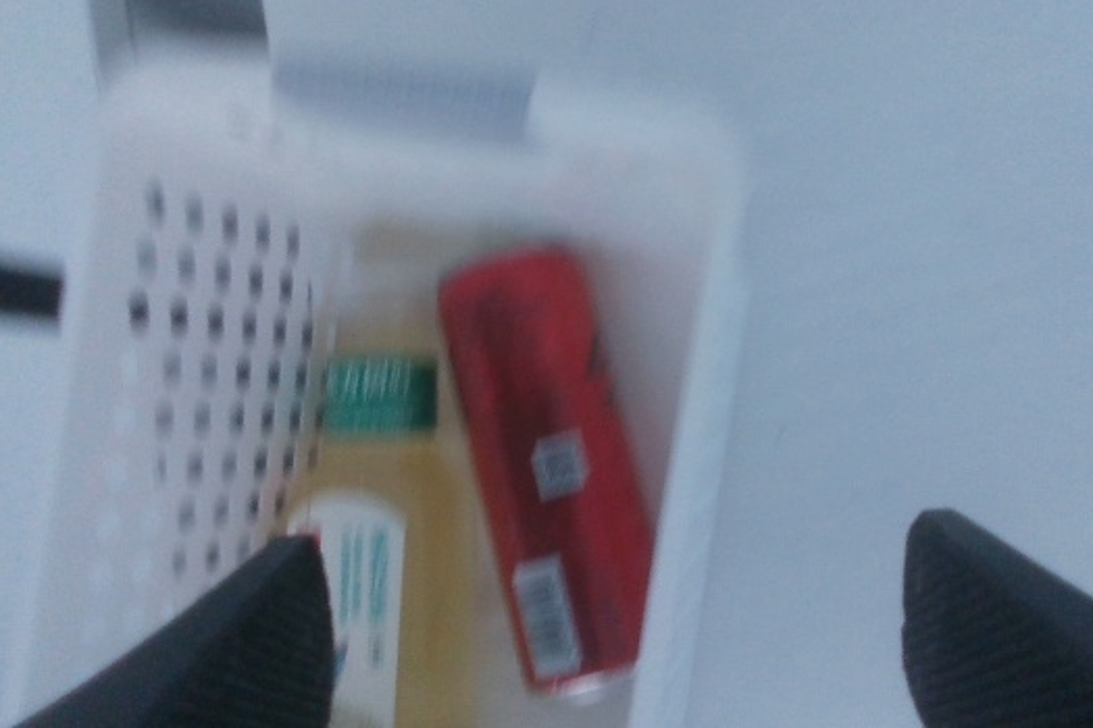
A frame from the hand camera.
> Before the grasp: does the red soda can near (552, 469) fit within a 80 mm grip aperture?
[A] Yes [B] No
[A]
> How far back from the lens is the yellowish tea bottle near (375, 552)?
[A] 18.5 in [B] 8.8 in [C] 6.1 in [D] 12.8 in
[D]
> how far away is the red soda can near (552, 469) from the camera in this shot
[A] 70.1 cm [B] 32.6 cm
[B]
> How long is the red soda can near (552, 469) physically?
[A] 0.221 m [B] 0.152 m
[B]
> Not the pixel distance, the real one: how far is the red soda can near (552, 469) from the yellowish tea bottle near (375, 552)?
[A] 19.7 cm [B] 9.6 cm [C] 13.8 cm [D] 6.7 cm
[D]
